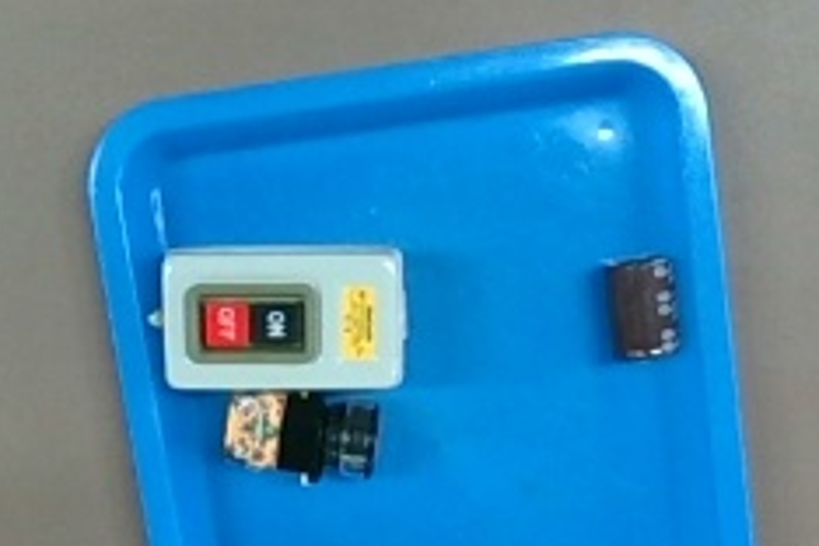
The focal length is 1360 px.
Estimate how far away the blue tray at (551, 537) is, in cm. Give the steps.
True span ≈ 26.2 cm
Edges: (141, 479), (736, 393)
Span in the image = √((736 − 141)² + (479 − 393)²) = 601 px
Depth = focal length × true span ÷ span in the image = 1360 × 26.2 ÷ 601 = 59.3 cm
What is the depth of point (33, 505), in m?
0.63
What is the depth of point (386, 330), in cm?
56.0
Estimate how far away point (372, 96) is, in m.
0.57
